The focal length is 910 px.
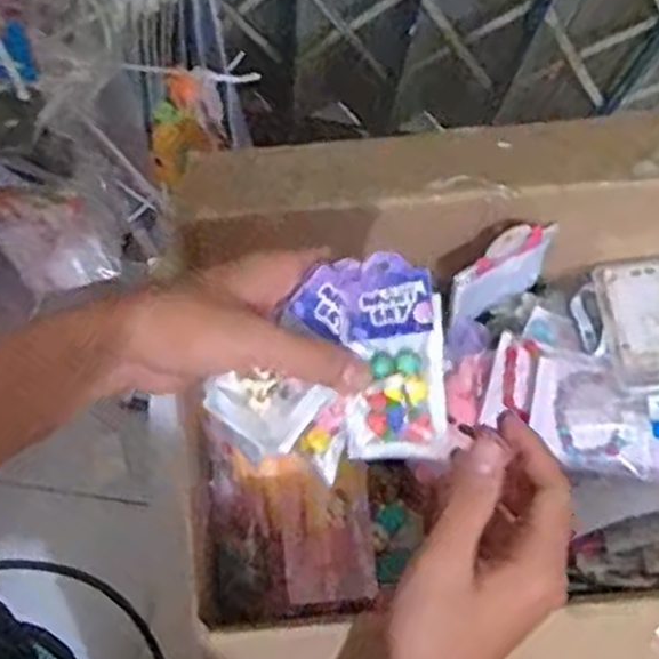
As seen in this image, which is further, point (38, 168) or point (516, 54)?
point (516, 54)

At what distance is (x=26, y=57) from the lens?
448 millimetres

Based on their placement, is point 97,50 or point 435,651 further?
point 97,50

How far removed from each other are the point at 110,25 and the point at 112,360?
399 mm

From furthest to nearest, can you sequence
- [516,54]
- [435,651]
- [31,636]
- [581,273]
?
[516,54]
[581,273]
[31,636]
[435,651]

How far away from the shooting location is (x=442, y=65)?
1287mm

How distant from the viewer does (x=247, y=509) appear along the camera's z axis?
0.620 m

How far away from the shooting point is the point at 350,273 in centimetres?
45.1

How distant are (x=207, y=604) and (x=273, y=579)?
0.048m

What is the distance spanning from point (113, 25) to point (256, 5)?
53.2cm

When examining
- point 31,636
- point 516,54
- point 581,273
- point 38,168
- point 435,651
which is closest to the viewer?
point 435,651

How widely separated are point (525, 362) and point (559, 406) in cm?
3.9

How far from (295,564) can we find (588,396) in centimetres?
23.5

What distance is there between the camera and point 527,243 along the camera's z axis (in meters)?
0.608

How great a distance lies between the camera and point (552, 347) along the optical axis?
669 millimetres

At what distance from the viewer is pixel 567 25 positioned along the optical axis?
3.949 feet

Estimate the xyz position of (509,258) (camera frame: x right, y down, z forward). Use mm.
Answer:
(119, -47, 613)

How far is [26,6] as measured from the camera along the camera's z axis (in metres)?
0.465

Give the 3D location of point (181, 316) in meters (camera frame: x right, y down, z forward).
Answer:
(-0.068, -0.006, 0.409)

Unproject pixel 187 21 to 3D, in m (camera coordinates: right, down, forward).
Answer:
(-0.118, -0.258, 0.750)

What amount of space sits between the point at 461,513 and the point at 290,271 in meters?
0.142

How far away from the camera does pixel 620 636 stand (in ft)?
1.654

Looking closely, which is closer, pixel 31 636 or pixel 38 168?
pixel 38 168
